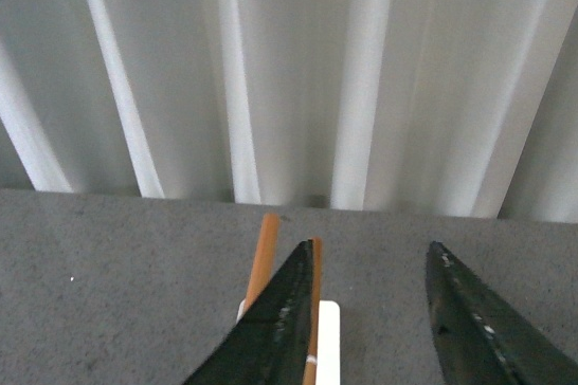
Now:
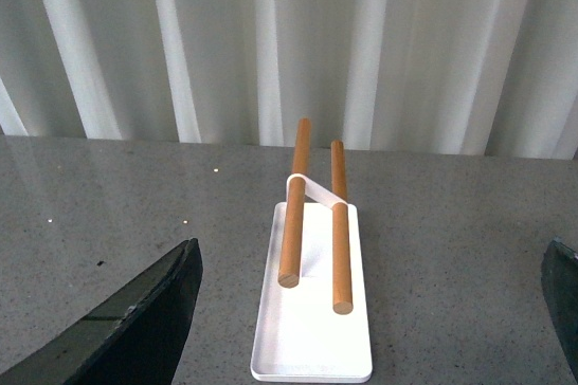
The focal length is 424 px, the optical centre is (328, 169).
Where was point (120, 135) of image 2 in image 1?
[70, 189]
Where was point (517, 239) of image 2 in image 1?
hidden
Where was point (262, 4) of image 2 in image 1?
[228, 48]
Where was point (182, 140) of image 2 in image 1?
[144, 195]
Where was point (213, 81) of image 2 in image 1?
[175, 133]
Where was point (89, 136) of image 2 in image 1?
[36, 188]
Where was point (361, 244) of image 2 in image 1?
[342, 365]
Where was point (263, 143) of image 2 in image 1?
[237, 200]
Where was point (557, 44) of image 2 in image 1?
out of view
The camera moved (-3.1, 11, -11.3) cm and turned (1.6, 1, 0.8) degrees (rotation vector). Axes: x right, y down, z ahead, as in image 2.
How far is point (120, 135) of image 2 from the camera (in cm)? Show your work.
In image 1: (70, 189)
Lens distortion: small
Without the rotation = (70, 189) rotated by (-1.6, -1, -0.8) degrees = (60, 205)
Disparity in y = 205 - 135 = 70 px
Pixels from centre = 205 - 169 = 36 px
Depth = (focal length * move down - pixels from centre * move ahead) / disparity = (424 * 11 - 36 * (-11.3)) / 70 = (4664 - (-406.8)) / 70 = 5070.8 / 70 = 72.4 cm
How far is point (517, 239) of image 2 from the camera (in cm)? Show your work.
In image 1: hidden, so can't triangulate
Depth by eye ≈ 53.7 cm
